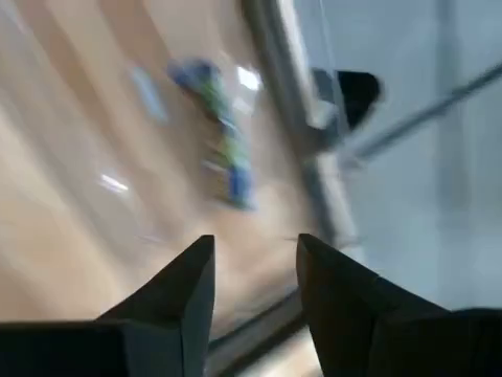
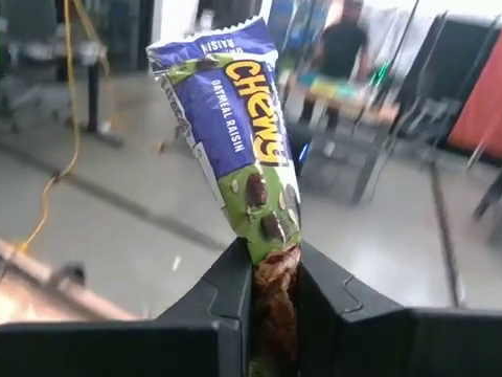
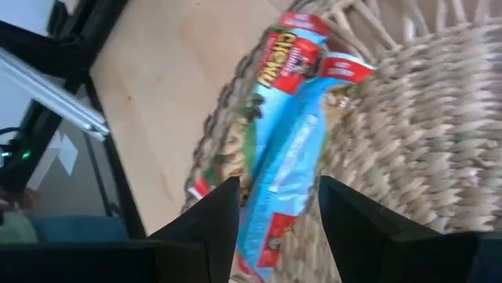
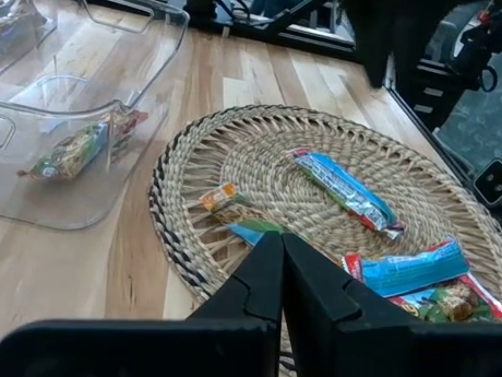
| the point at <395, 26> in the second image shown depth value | 131.4 in |
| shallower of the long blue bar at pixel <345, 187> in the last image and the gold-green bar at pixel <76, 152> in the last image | the gold-green bar |
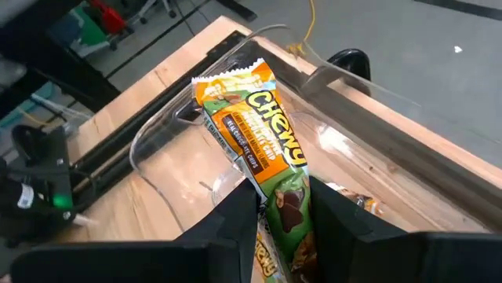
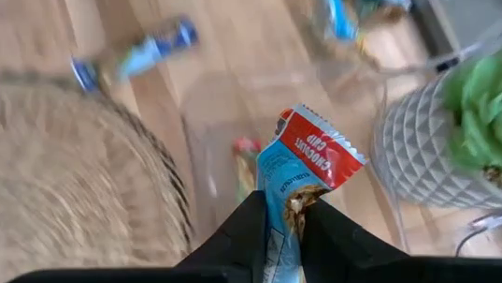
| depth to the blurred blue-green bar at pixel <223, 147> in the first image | 11.6 in |
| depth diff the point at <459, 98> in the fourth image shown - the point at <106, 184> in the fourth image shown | 20.1 in |
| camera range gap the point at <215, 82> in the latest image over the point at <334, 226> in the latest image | 10.9 in |
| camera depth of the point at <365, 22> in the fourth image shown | 10.8 in |
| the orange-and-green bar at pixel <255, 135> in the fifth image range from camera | 3.6 in |
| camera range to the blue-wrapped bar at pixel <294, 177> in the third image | 5.3 in |
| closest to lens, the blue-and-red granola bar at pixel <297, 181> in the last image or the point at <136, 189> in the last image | the blue-and-red granola bar at pixel <297, 181> in the last image |
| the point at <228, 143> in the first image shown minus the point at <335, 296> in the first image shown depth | 8.5 in |
